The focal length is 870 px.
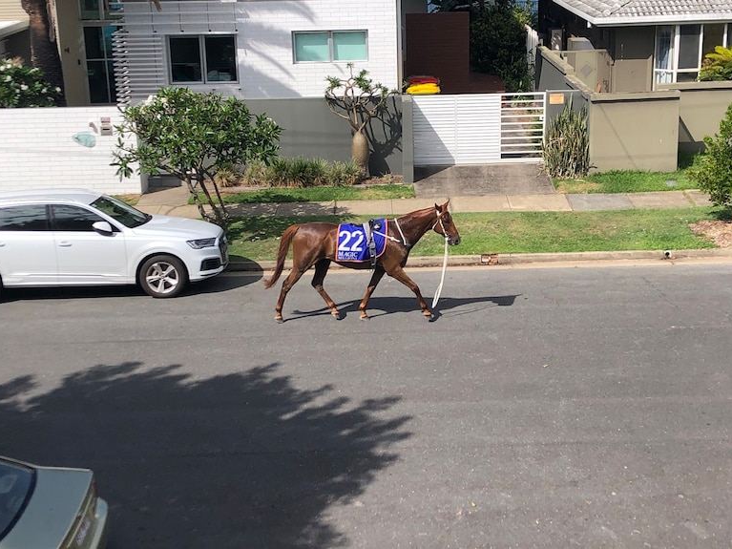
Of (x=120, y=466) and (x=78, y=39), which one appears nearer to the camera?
(x=120, y=466)

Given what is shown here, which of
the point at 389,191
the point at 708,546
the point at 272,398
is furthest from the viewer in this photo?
the point at 389,191

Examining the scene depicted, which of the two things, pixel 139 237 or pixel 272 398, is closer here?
pixel 272 398

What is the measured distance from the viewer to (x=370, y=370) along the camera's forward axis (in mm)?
9844

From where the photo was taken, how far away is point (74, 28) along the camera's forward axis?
87.4ft

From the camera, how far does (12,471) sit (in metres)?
5.59

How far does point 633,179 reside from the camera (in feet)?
61.3

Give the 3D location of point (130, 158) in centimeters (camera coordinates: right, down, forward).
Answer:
(-423, -209, 1566)

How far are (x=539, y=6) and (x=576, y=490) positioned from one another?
32.7 m

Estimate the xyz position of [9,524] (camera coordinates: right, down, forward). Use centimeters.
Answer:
(-206, 144, 505)

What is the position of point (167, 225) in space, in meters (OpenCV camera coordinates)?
(-3.05, -0.75, 13.40)

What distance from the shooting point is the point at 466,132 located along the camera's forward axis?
20664 mm

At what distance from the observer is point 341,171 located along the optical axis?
1949 centimetres

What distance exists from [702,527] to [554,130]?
46.1 ft

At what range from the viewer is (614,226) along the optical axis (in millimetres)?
15946

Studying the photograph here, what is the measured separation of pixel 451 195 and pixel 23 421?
459 inches

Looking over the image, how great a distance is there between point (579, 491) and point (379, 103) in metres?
14.0

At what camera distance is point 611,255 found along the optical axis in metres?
14.6

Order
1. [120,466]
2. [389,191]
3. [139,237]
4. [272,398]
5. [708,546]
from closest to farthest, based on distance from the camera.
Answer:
1. [708,546]
2. [120,466]
3. [272,398]
4. [139,237]
5. [389,191]

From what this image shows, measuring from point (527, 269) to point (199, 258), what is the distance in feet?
17.3

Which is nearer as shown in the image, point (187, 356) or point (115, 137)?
point (187, 356)

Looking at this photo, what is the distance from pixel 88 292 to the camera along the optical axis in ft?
44.9

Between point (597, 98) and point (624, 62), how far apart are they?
4.98 meters
